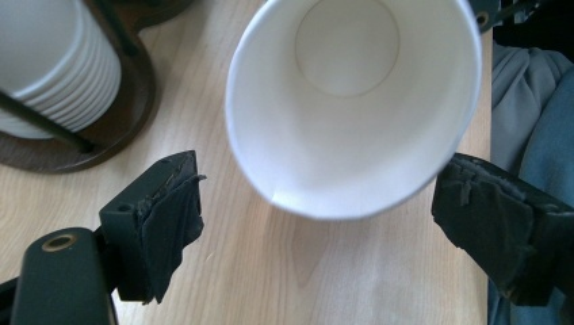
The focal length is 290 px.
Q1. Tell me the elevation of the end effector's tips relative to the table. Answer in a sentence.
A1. The tips are 7.4cm up.

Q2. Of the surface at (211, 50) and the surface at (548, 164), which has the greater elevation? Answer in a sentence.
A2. The surface at (548, 164) is higher.

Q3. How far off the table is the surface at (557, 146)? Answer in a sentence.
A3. It's 3.1cm up.

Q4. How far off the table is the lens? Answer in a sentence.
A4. It's 18.2cm up.

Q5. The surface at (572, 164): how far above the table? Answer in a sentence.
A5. Its height is 3.9cm.

